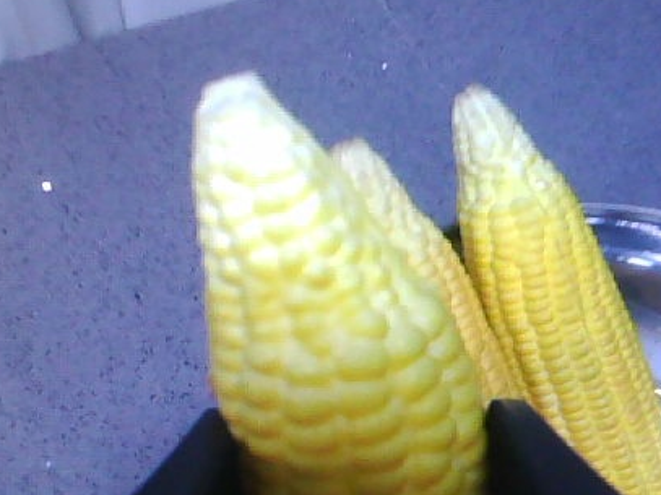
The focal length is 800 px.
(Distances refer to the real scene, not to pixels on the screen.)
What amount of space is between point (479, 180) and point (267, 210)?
16.2cm

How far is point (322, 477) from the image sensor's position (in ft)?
0.336

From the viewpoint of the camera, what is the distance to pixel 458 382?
10.5 cm

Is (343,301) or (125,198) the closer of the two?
(343,301)

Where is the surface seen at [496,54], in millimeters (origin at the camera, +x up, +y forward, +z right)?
(129, 537, 111)

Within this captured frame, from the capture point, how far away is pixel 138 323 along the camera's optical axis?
1.356ft

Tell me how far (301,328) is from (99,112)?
42.7cm

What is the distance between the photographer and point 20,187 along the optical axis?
18.12 inches

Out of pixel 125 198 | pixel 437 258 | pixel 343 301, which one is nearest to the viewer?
pixel 343 301

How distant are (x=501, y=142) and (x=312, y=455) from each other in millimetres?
169

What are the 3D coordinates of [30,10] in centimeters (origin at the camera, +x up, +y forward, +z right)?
(13.8, 48.3, -17.5)

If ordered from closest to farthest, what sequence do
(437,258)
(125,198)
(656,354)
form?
1. (437,258)
2. (656,354)
3. (125,198)

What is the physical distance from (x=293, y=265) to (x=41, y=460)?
317 millimetres

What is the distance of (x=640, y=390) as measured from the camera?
0.262 meters

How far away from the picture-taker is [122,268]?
1.416 feet

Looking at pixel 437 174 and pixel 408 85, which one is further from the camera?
pixel 408 85

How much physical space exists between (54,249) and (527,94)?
30.1cm

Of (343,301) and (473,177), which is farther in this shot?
(473,177)

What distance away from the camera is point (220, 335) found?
10.7 cm

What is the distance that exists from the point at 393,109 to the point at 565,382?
0.283 metres

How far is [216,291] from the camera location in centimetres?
10.6

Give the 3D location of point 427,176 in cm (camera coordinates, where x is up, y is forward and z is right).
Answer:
(4.2, 47.4, 5.8)

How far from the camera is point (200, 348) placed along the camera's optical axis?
407 mm
